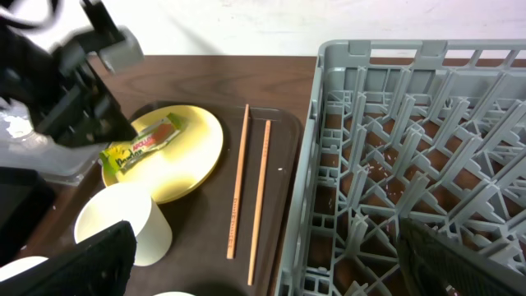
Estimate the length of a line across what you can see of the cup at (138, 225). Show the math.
Actual size ~ 9.9 cm
Edge pixels: (85, 205), (171, 238)
Apparent size = sqrt((171 - 85)**2 + (238 - 205)**2) = 92 px
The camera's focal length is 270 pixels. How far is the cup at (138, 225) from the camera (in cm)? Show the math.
Depth = focal length * actual size / apparent size = 270 * 9.9 / 92 = 29.1 cm
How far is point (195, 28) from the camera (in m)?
0.55
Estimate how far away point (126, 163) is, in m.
0.40
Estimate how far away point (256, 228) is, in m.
0.32
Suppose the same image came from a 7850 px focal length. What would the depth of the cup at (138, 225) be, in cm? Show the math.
Depth = focal length * actual size / apparent size = 7850 * 9.9 / 92 = 844.7 cm
